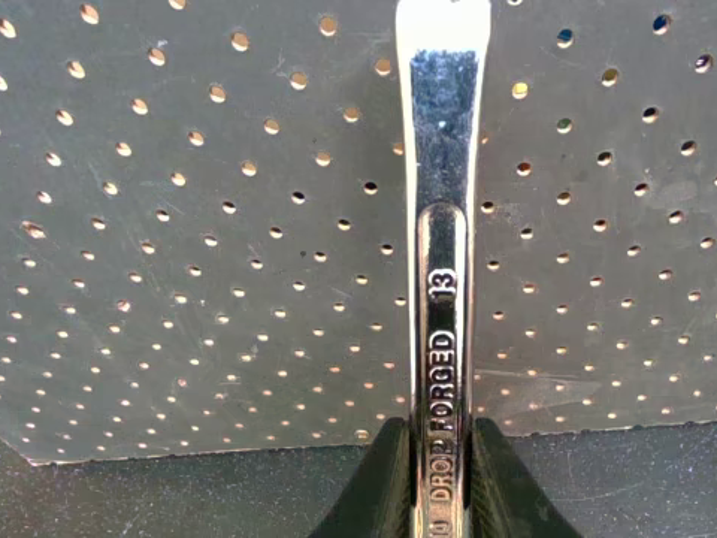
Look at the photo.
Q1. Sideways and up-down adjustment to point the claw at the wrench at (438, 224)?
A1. 1 millimeter right / 47 millimeters up

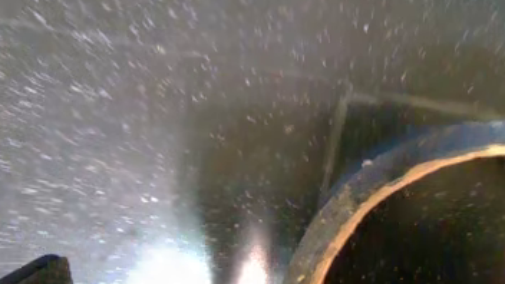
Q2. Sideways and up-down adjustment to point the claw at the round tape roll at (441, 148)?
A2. 25 millimeters right / 31 millimeters up

